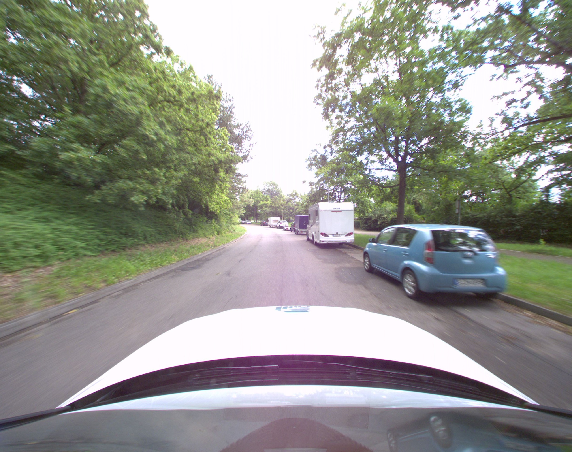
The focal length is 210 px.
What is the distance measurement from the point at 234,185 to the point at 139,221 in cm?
1807

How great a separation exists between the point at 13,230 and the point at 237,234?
17.8 m

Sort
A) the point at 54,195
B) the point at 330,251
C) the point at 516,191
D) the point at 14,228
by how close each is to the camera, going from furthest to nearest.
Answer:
the point at 516,191
the point at 330,251
the point at 54,195
the point at 14,228

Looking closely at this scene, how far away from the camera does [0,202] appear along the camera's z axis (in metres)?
5.66

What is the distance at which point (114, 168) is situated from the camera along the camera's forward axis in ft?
22.6

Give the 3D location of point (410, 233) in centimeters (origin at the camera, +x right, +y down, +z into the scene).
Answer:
(261, 18, 463)

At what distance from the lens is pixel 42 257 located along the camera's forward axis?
509 cm

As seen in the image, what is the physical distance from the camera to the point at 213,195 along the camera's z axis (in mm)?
14607

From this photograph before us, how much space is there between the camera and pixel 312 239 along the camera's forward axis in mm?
15422

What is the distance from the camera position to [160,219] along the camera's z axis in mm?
11481

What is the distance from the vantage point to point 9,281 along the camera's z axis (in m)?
4.08

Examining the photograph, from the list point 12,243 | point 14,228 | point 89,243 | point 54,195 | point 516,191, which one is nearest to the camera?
point 12,243

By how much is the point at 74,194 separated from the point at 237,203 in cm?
1791

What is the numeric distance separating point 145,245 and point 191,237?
4.68m

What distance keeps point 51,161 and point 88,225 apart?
197 centimetres

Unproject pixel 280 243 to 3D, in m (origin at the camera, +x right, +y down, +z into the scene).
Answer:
(-0.72, 1.37, 15.73)

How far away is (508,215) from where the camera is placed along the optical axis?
17530mm

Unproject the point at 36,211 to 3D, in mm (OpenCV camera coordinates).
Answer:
(-7187, -364, 6069)

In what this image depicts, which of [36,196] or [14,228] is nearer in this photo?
[14,228]

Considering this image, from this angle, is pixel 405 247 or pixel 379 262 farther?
pixel 379 262

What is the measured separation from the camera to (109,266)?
19.1 feet

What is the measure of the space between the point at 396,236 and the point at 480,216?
19439 millimetres

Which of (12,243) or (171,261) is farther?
(171,261)
